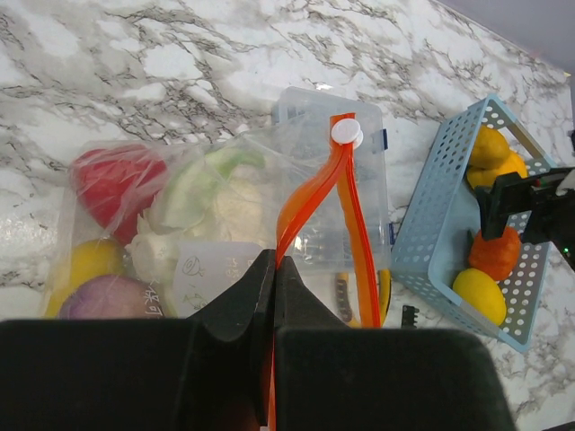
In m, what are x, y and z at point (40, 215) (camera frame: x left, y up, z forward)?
(0.211, 0.003, 0.295)

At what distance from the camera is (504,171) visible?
50.8cm

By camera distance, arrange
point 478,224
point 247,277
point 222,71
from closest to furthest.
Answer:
point 247,277 < point 222,71 < point 478,224

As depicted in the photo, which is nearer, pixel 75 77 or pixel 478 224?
pixel 75 77

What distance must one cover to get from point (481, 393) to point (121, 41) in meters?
0.408

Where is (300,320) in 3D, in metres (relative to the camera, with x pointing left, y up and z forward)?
(-0.002, -0.023, 0.079)

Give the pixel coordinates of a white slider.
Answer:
(346, 133)

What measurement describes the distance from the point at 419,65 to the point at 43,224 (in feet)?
1.769

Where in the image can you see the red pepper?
(112, 184)

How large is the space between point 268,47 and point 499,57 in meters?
0.496

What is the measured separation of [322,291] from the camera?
0.416 metres

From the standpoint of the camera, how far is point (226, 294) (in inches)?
3.82

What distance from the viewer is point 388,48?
517 mm

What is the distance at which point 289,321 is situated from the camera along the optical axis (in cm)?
7.8

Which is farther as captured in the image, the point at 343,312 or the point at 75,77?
the point at 343,312

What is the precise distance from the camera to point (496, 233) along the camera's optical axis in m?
0.400

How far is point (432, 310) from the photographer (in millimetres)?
499

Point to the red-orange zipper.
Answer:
(310, 193)

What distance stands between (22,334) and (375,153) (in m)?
0.429

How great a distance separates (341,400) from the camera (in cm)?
2.8
